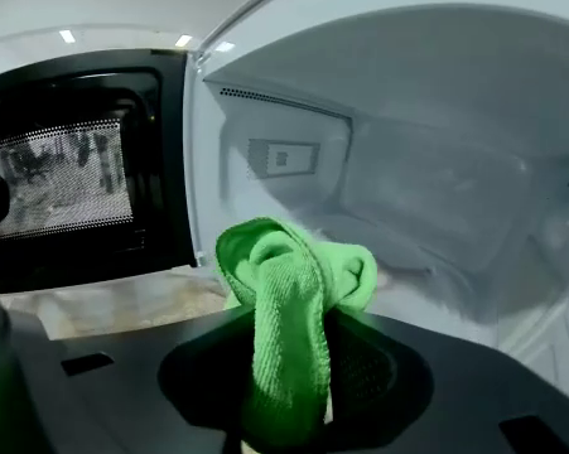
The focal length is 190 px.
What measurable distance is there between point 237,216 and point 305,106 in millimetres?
169

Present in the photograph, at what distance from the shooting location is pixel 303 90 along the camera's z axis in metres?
0.191

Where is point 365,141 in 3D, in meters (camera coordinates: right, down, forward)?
(0.140, -0.148, 0.297)

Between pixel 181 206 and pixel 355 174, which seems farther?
pixel 355 174

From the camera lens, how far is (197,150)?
0.172 m

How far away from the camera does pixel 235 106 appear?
0.547ft

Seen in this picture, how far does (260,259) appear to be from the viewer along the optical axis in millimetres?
111

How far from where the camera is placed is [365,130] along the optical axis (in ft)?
0.949

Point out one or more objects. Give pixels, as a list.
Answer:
- door (83, 188)
- green cloth (294, 269)

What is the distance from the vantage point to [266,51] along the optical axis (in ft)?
0.276

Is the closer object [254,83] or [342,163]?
[254,83]

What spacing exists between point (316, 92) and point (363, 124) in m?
0.129

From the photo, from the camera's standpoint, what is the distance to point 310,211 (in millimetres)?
328

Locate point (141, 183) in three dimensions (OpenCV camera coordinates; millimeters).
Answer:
(-145, -42, 168)

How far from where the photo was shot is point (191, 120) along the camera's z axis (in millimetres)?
155

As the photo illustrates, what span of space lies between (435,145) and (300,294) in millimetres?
297

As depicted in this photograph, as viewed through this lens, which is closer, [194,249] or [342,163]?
[194,249]

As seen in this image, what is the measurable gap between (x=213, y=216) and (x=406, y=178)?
0.291m
